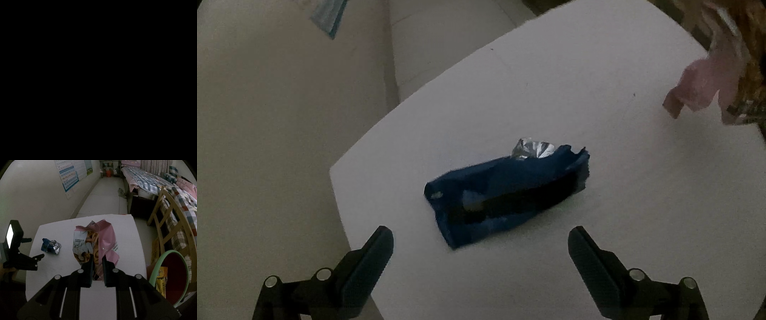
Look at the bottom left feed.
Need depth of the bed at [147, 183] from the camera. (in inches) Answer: It's about 18.4 in away.
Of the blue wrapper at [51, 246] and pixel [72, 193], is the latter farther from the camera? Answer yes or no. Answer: Yes.
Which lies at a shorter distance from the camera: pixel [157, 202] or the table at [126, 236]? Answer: The table at [126, 236] is nearer the lens.
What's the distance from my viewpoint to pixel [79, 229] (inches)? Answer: Pixel [79, 229] sits about 5.8 in away.
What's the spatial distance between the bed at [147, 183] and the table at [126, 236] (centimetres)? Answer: Straight line: 66.0 cm.
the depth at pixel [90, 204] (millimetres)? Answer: 1144 mm from the camera.
